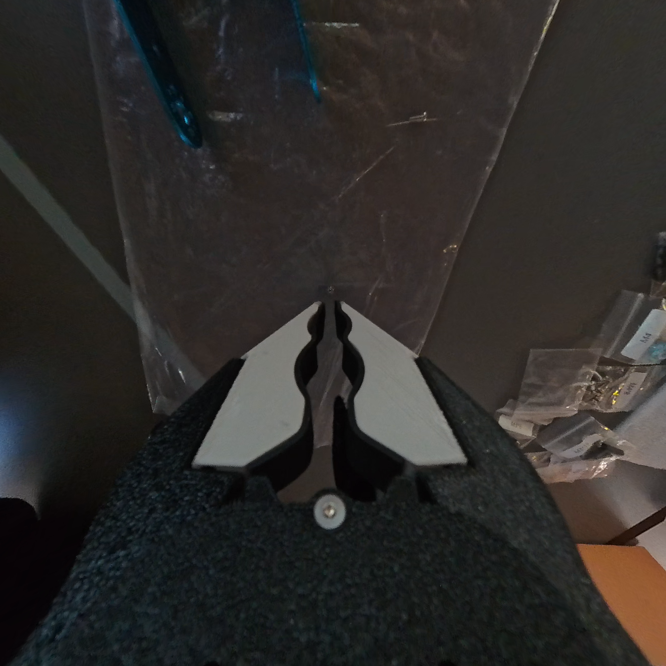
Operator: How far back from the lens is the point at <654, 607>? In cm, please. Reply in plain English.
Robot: Looking through the camera, the point at <654, 607> is about 24.9 cm away.
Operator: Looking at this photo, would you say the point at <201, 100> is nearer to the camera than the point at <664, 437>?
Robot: yes
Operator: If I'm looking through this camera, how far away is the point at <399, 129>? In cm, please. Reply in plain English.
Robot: Seen from the camera, the point at <399, 129> lies at a depth of 12.6 cm.
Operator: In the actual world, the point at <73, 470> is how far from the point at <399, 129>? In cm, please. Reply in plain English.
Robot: Taking depth into account, the point at <73, 470> and the point at <399, 129> are 34.3 cm apart.
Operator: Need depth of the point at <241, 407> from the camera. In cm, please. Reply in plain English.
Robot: The point at <241, 407> lies at roughly 7.7 cm from the camera.
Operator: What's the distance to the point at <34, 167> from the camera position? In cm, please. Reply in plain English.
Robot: By my estimate, the point at <34, 167> is 13.2 cm from the camera.
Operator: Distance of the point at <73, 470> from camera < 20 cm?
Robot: no
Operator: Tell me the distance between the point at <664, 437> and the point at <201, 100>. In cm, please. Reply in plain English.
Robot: In the real scene, the point at <664, 437> and the point at <201, 100> are separated by 36.9 cm, point to point.
